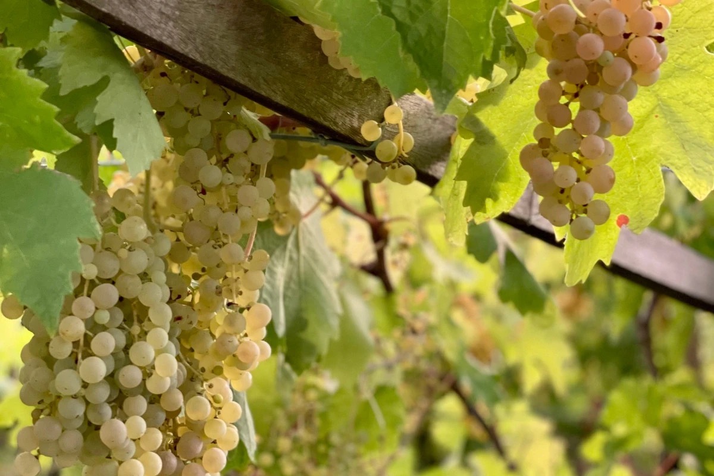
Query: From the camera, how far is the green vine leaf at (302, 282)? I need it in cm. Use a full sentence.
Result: The z-distance from the camera to the green vine leaf at (302, 282) is 70.8 cm.
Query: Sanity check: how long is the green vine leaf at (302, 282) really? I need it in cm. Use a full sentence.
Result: Taking its longest dimension, the green vine leaf at (302, 282) measures about 13.7 cm.
